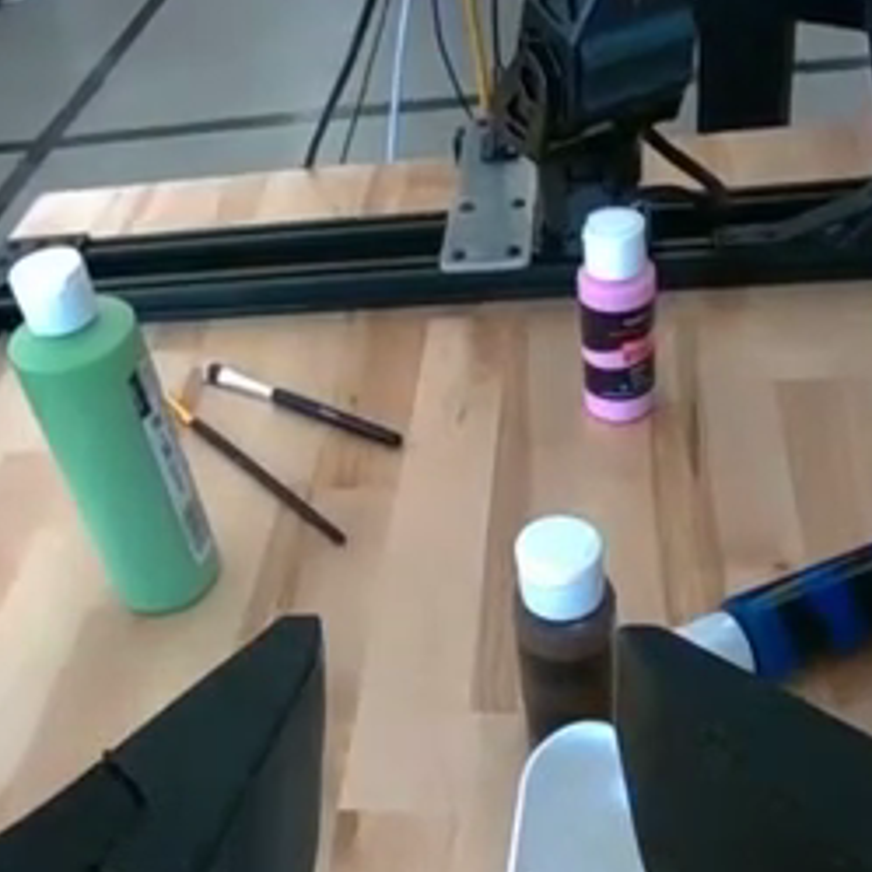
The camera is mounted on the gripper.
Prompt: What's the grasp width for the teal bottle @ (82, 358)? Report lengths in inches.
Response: 1.8 inches

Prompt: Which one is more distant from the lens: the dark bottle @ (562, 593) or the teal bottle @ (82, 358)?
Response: the teal bottle

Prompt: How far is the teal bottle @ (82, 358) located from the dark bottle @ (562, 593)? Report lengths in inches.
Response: 7.6 inches

